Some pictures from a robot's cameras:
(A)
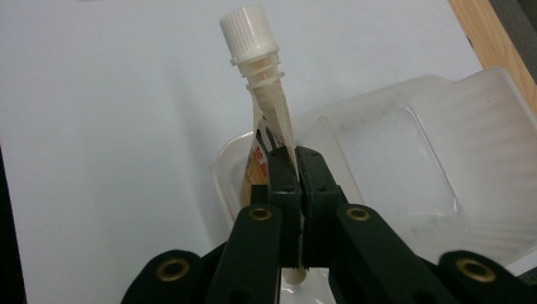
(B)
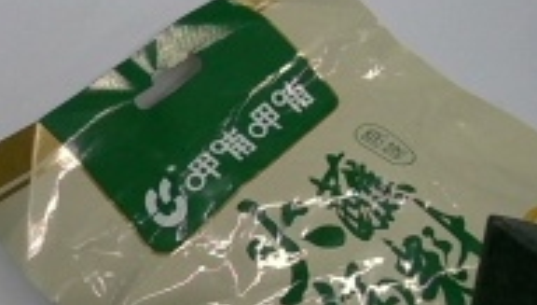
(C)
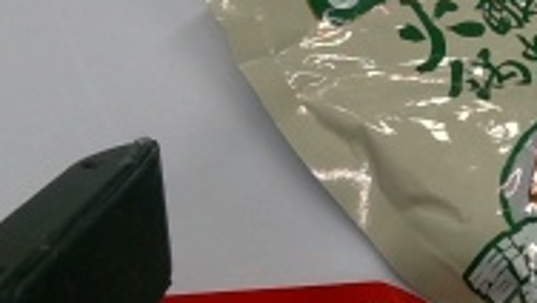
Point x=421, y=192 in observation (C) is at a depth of 14.1 centimetres.
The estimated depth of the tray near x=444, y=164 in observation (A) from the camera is 27.8 centimetres.
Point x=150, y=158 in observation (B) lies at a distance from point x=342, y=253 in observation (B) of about 5.4 centimetres.
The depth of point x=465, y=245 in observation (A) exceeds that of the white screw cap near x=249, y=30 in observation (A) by 17.0 centimetres.
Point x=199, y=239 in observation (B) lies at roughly 15.3 centimetres from the camera.
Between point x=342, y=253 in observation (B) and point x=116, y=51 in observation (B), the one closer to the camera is point x=342, y=253 in observation (B).
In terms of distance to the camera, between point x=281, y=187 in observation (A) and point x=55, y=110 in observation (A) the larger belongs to point x=55, y=110 in observation (A).
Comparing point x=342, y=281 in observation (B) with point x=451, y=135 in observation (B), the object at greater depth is point x=451, y=135 in observation (B).
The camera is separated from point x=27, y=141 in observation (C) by 19.4 centimetres.
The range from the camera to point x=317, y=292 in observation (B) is 14.9 centimetres.
